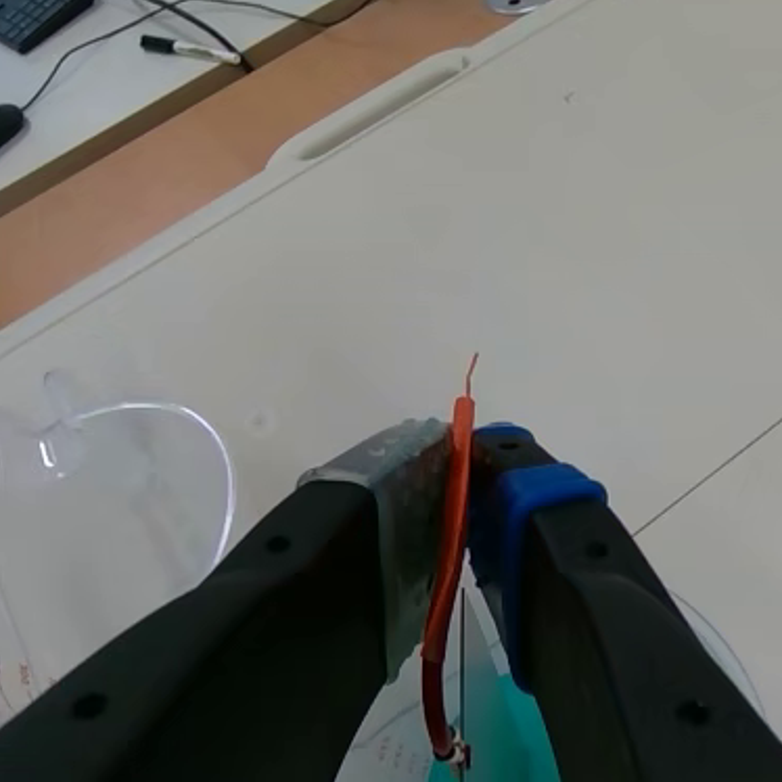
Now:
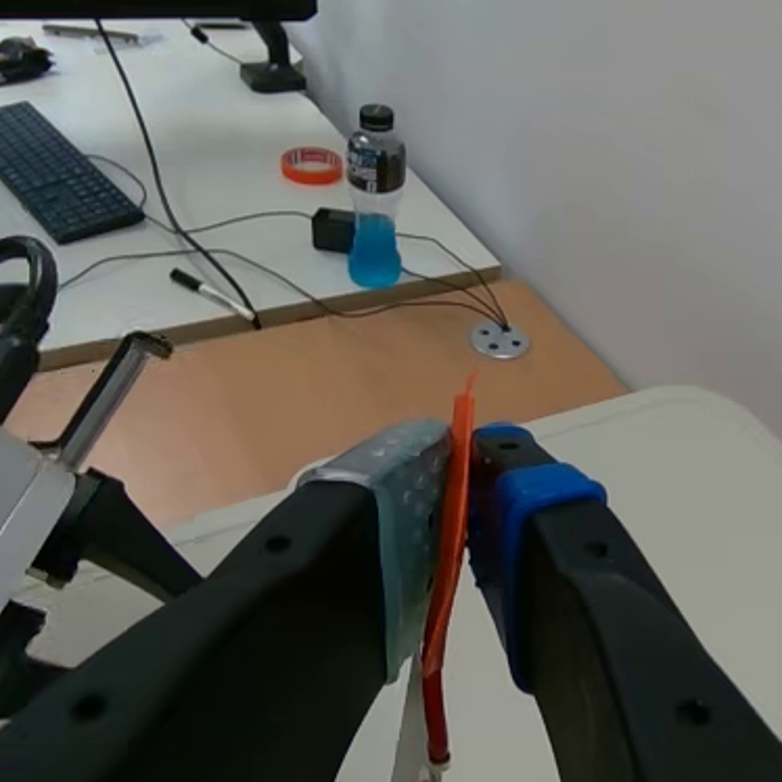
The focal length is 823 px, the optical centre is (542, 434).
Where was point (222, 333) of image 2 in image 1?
[213, 89]
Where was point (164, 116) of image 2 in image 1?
out of view
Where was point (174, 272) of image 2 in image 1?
[143, 40]
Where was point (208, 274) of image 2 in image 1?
[179, 30]
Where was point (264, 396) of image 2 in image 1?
[274, 138]
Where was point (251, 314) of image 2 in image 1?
[237, 56]
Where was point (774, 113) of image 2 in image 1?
out of view
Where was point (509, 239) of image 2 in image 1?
out of view
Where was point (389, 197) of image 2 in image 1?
out of view
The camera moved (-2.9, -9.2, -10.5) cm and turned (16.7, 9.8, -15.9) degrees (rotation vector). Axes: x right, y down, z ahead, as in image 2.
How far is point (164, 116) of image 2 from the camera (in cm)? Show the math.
In image 1: out of view, so can't triangulate
Depth by eye ≈ 131.8 cm
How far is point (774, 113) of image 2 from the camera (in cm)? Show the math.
In image 1: out of view, so can't triangulate
Depth by eye ≈ 69.8 cm
